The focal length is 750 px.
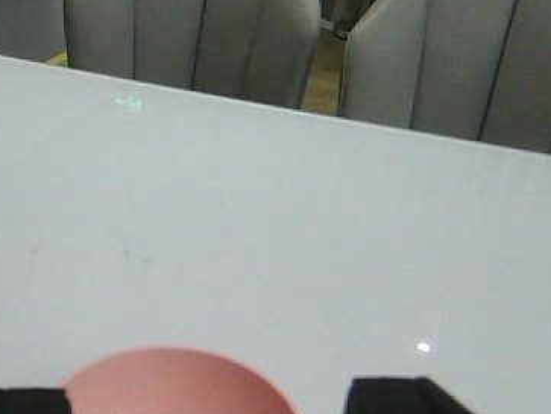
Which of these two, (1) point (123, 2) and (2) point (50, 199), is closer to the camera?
(2) point (50, 199)

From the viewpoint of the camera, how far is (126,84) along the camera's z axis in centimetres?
92.6

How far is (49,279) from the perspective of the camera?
55.1 centimetres

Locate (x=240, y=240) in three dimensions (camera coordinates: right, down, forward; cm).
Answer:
(-2.9, 2.8, 63.3)

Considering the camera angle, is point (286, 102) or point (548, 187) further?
point (286, 102)

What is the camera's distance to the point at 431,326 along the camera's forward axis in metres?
0.555

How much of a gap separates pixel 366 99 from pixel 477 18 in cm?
20.0

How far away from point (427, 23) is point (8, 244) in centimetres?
81.5

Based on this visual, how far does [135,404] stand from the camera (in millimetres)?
406

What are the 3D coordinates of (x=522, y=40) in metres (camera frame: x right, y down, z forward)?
(0.365, -0.248, 1.181)

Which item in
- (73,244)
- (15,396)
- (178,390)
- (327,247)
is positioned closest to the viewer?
(15,396)

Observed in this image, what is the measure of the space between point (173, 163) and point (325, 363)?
317 millimetres

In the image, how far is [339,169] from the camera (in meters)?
0.770

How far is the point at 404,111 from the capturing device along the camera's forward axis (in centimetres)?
122.5

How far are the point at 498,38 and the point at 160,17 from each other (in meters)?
0.558

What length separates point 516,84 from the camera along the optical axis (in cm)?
119.4

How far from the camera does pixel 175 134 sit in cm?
80.9

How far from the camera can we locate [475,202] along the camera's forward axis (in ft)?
2.408

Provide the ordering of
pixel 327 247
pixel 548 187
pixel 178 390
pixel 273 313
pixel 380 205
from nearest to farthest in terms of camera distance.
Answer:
pixel 178 390, pixel 273 313, pixel 327 247, pixel 380 205, pixel 548 187

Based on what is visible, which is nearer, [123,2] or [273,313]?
[273,313]

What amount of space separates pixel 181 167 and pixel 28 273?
0.228 metres

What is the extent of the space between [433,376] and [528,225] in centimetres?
25.0

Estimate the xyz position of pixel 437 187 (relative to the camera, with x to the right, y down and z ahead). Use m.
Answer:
(0.157, -0.019, 0.756)
